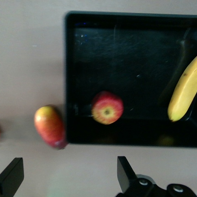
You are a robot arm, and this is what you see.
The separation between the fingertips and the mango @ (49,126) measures 219 mm.
